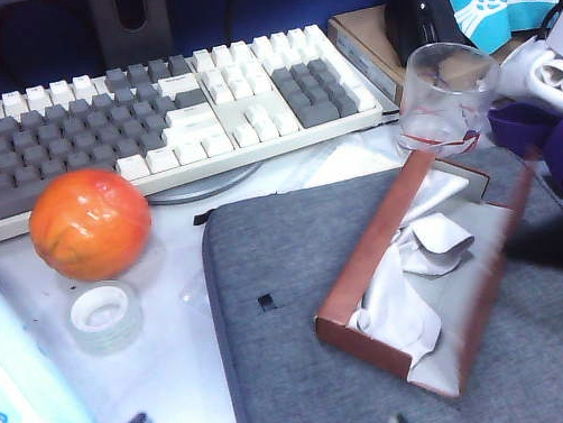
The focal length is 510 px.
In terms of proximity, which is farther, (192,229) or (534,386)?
(192,229)

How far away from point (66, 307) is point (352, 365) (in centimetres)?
20.6

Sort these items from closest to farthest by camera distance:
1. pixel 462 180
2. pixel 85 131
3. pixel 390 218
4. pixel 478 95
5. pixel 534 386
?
pixel 534 386, pixel 390 218, pixel 462 180, pixel 478 95, pixel 85 131

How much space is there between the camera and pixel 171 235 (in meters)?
0.418

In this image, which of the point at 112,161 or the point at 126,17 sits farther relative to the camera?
the point at 126,17

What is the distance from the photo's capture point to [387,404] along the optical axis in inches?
11.43

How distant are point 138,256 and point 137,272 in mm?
21

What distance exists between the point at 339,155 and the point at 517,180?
6.20 inches

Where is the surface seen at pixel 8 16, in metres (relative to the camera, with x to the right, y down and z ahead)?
(-0.240, -0.172, 0.472)

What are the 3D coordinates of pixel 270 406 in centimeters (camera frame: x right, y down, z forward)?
(-0.6, 11.1, 29.1)

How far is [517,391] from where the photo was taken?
28.7cm

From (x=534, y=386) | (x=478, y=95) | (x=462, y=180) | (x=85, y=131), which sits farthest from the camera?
(x=85, y=131)

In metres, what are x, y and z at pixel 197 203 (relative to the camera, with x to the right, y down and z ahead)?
(-0.071, -0.007, 0.441)

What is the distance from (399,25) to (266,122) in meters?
0.212

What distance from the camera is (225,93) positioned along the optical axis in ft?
1.558

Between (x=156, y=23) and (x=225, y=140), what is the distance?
14.3cm

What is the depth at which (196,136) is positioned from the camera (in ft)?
1.452

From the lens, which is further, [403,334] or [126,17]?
[126,17]

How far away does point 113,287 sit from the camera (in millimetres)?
363

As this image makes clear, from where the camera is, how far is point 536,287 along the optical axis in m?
0.329

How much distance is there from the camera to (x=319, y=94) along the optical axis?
1.566ft

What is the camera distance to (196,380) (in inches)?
13.03
